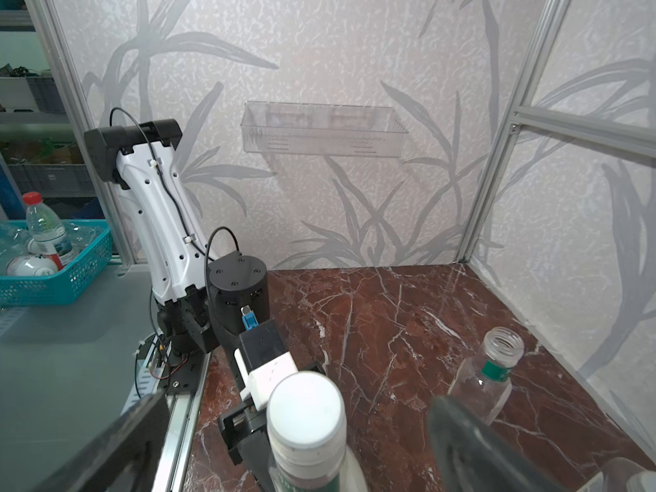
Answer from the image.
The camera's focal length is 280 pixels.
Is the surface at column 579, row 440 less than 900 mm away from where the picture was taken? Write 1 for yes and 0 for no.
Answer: 1
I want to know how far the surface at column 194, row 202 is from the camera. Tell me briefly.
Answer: Estimated at 731 mm.
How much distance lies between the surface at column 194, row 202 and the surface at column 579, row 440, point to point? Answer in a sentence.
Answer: It comes to 902 mm.
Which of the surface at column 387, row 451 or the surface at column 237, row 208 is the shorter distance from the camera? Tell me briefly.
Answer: The surface at column 387, row 451, it seems.
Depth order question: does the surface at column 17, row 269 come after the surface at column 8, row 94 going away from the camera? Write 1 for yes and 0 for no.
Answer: 0
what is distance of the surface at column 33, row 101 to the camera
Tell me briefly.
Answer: About 1475 mm from the camera.
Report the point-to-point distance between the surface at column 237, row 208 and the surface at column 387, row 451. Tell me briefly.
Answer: roughly 616 mm
